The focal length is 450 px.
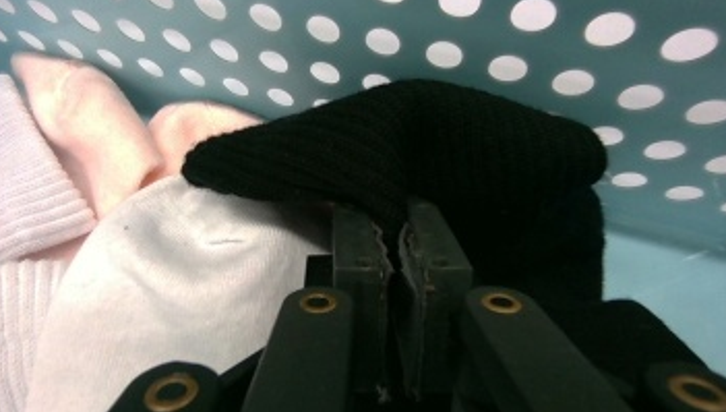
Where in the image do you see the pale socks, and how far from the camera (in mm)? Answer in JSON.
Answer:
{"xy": [164, 266], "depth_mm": 103}

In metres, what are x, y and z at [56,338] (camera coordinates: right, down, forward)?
(-0.070, 0.030, 0.099)

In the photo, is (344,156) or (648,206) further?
(648,206)

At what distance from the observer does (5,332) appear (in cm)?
10.0

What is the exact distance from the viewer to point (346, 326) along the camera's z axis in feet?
0.218

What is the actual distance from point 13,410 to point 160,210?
0.183 ft

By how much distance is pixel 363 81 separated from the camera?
0.121m

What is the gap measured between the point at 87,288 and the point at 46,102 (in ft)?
0.240

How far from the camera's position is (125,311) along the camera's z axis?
0.330 ft

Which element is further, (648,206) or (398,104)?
(648,206)

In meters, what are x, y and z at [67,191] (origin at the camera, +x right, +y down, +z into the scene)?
(-0.085, -0.004, 0.125)

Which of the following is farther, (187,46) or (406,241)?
(187,46)

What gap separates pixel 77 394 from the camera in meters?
0.099

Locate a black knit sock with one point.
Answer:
[441,150]

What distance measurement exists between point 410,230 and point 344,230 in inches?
0.55

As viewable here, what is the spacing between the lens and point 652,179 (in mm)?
126

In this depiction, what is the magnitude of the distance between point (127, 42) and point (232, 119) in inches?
1.51

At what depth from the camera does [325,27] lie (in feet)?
0.355

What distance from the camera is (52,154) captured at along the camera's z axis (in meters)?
0.129
